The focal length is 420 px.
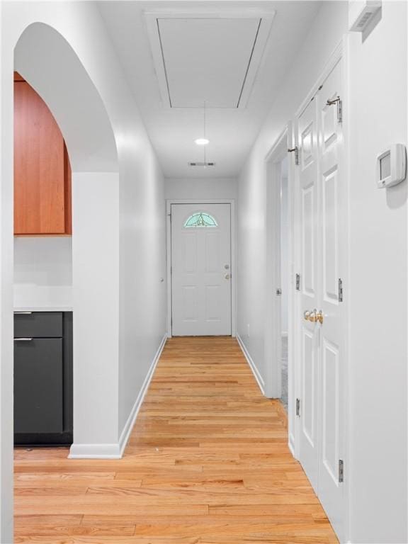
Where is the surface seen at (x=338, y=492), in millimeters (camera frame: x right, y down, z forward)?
(573, 942, 1793)

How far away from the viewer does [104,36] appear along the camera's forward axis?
226cm

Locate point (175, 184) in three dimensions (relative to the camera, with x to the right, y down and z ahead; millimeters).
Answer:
(-444, -1353, 6496)

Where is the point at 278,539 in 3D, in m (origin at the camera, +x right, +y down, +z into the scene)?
(0.32, 1.14, 1.79)

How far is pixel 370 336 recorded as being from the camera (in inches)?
57.4

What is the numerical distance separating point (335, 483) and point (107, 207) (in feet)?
6.32

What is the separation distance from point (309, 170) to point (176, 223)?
4.42m

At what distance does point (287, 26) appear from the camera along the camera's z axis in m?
2.26

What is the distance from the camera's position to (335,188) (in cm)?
183

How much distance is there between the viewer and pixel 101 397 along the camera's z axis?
8.54ft

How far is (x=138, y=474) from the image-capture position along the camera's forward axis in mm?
2369

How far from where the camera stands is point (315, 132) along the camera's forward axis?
2.13 m

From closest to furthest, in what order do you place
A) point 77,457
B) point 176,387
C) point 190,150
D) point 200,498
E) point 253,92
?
point 200,498
point 77,457
point 253,92
point 176,387
point 190,150

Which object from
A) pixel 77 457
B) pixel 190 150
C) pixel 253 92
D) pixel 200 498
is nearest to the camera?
pixel 200 498

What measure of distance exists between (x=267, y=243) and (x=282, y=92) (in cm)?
123

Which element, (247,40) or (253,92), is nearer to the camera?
(247,40)

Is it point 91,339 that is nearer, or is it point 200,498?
point 200,498

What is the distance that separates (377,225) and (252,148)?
353 cm

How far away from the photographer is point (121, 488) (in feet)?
7.28

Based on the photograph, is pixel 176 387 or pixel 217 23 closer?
pixel 217 23

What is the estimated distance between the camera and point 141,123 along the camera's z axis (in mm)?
3672

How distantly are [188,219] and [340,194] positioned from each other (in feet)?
16.1

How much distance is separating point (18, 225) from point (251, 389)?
8.16ft
